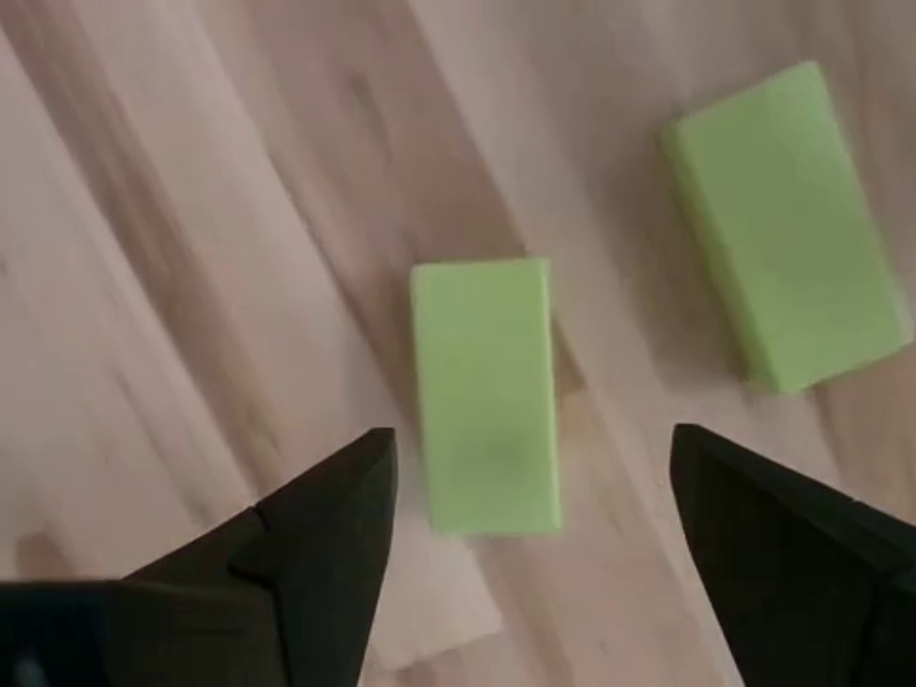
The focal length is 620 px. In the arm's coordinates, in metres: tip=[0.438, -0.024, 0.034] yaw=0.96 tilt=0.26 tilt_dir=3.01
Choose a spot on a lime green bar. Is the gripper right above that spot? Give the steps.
Lime green bar: pixel (485, 390)
Where the gripper would land: (548, 411)
Error right in the picture ≈ -0.014 m
Error up in the picture ≈ 0.004 m
Picture right, in the arm's axes = (cos(yaw), sin(yaw)) = (cos(0.96), sin(0.96)) = (0.574, 0.819)
Picture up, in the arm's axes = (-sin(yaw), cos(yaw)) = (-0.819, 0.574)
Move = error right × picture right + error up × picture up = -0.014 × (0.574, 0.819) + 0.004 × (-0.819, 0.574) = (-0.011, -0.009) m
Target = tip + move = (0.438, -0.024) + (-0.011, -0.009) = (0.427, -0.033) m
Length of the move = √((-0.011)² + (-0.009)²) = 0.014 m
Lined up (within 0.02 m)? 0.014 < 0.02, so yes
